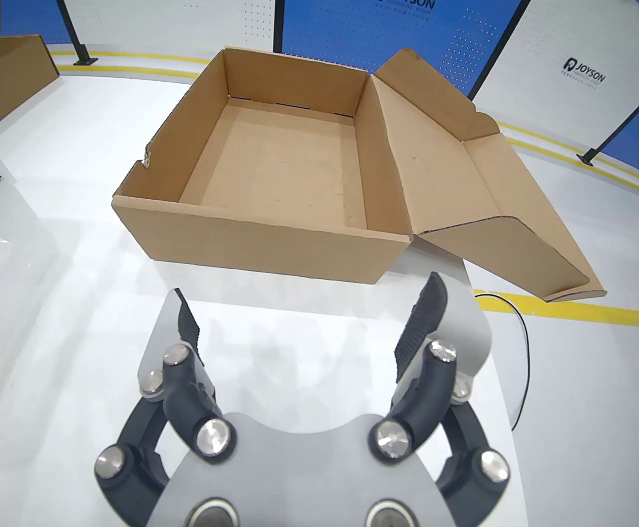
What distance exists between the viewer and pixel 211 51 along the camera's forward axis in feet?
5.121

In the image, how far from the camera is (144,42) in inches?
58.43

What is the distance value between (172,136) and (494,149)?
0.463m

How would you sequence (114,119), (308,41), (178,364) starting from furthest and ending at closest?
(308,41) > (114,119) > (178,364)

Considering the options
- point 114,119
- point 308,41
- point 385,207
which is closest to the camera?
point 385,207

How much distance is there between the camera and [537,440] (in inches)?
31.34

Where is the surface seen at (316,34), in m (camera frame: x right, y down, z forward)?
(0.054, -1.608, 1.447)

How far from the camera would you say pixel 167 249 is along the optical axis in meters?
0.202

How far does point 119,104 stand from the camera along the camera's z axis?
1.103ft

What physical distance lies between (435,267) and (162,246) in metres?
0.273

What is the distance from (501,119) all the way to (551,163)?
70.1 cm

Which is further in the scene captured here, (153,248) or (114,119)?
(114,119)

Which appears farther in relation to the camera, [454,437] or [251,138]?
[251,138]

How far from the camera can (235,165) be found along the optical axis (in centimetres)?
28.5

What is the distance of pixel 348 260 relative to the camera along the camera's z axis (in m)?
0.202

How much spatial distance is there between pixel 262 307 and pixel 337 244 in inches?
3.39

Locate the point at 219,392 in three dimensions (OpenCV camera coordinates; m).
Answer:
(-0.064, 0.086, 0.175)

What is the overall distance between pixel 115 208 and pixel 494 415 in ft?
1.065

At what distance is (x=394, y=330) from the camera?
8.64 inches

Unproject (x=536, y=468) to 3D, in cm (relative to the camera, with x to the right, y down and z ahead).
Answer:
(79.6, 66.7, 75.4)

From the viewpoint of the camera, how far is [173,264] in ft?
0.715

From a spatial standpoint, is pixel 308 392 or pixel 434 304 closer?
pixel 434 304

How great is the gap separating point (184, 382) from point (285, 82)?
0.419 meters
